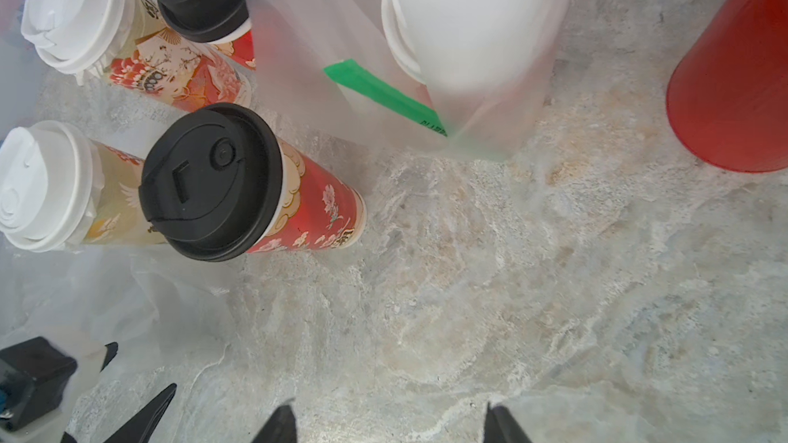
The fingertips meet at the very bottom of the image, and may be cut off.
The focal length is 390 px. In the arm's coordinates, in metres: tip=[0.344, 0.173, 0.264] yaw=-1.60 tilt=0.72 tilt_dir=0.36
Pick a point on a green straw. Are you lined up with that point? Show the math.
Green straw: at (393, 100)
Spot straight below the gripper: (493, 331)
Offset right in the image ≈ -0.022 m
Offset up in the image ≈ 0.108 m
Image right, in the arm's axes = (cos(yaw), sin(yaw)) = (cos(-1.60), sin(-1.60)) = (-0.029, -1.000)
Image up, in the arm's axes = (-sin(yaw), cos(yaw)) = (1.000, -0.029)
Move = offset right * image right + offset up * image up = -0.022 * (-0.029, -1.000) + 0.108 * (1.000, -0.029) = (0.109, 0.019) m
Target = tip + move = (0.344, 0.173) + (0.109, 0.019) = (0.453, 0.192) m
Length of the move = sqrt(0.109^2 + 0.019^2) = 0.111 m
Lined up (within 0.02 m)? 0.111 >= 0.02, so no
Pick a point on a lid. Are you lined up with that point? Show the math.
Lid: at (212, 172)
Spot straight below the gripper: (493, 331)
Offset right in the image ≈ -0.134 m
Offset up in the image ≈ 0.090 m
Image right, in the arm's axes = (cos(yaw), sin(yaw)) = (cos(-1.60), sin(-1.60)) = (-0.029, -1.000)
Image up, in the arm's axes = (-sin(yaw), cos(yaw)) = (1.000, -0.029)
Move = offset right * image right + offset up * image up = -0.134 * (-0.029, -1.000) + 0.090 * (1.000, -0.029) = (0.094, 0.131) m
Target = tip + move = (0.344, 0.173) + (0.094, 0.131) = (0.438, 0.304) m
Length of the move = sqrt(0.094^2 + 0.131^2) = 0.161 m
Lined up (within 0.02 m)? 0.161 >= 0.02, so no
